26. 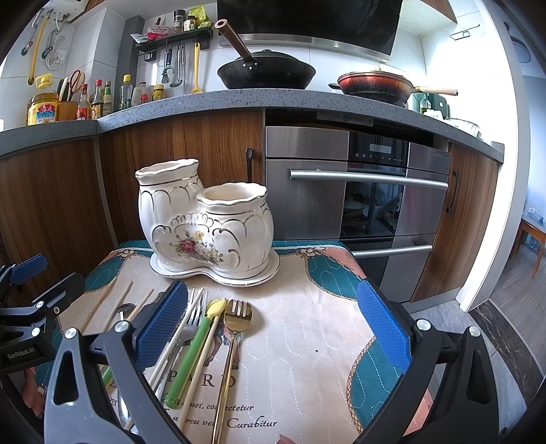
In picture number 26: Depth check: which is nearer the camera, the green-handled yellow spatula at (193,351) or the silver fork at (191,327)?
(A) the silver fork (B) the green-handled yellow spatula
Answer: B
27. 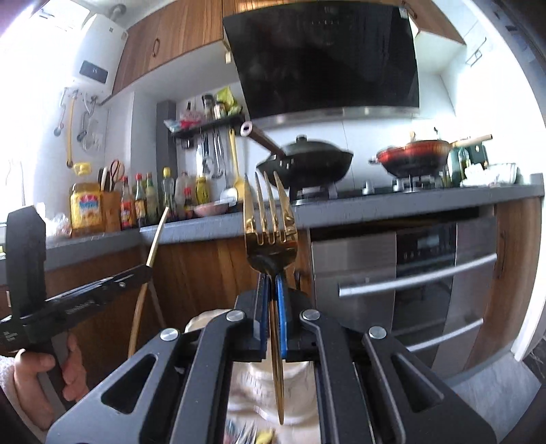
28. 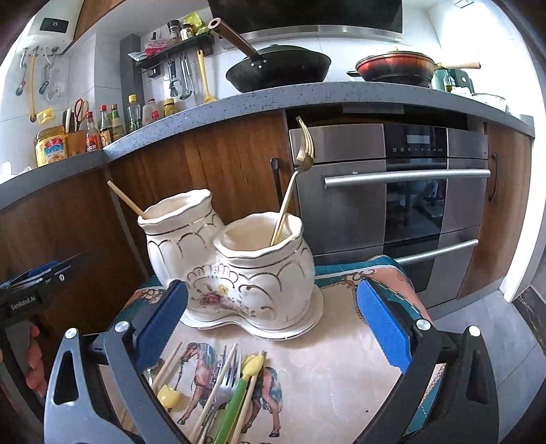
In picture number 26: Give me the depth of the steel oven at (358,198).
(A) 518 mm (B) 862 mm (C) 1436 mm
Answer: A
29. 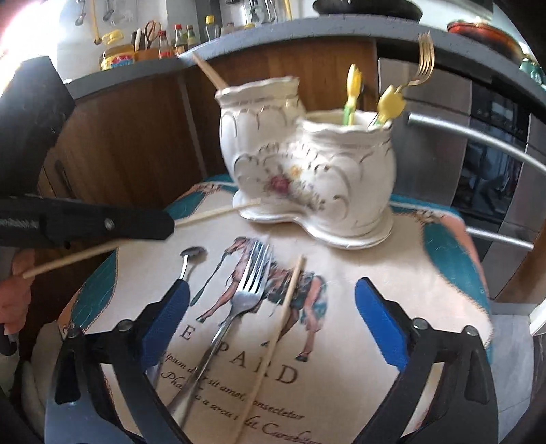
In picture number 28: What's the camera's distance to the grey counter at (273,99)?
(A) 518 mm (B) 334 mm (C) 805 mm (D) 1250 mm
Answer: B
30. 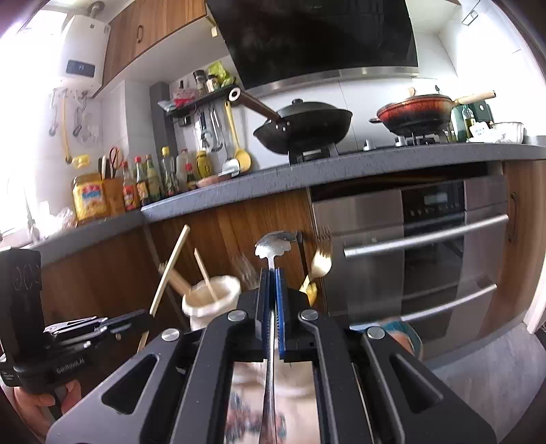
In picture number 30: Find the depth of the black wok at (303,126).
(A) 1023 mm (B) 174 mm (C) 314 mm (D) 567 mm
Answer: D
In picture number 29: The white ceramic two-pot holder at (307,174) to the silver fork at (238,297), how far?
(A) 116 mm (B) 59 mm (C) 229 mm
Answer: A
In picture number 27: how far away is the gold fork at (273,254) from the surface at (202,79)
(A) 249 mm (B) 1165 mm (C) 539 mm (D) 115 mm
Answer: B
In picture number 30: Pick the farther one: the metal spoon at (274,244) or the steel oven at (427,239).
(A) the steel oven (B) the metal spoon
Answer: A
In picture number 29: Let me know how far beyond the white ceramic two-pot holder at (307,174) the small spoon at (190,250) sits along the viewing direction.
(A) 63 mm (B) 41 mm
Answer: A
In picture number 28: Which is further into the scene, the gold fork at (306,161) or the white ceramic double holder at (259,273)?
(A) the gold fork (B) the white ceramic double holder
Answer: A
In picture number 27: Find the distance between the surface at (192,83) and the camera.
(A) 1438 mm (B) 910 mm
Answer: B
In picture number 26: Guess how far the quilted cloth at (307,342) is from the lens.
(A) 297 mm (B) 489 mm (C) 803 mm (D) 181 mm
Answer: D
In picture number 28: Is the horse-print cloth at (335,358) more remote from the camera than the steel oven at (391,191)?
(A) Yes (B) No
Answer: B
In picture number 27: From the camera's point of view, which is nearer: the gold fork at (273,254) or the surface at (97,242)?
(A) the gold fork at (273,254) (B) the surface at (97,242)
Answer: A
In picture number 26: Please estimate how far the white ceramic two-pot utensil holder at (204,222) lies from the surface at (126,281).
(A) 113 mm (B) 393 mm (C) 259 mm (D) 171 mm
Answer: D
